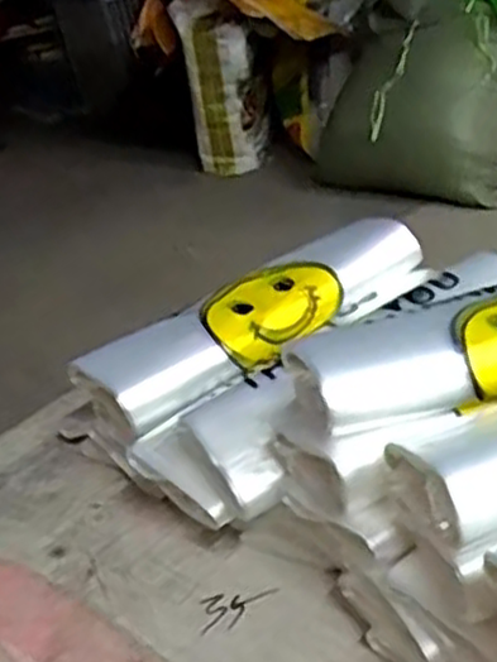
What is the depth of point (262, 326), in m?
0.711
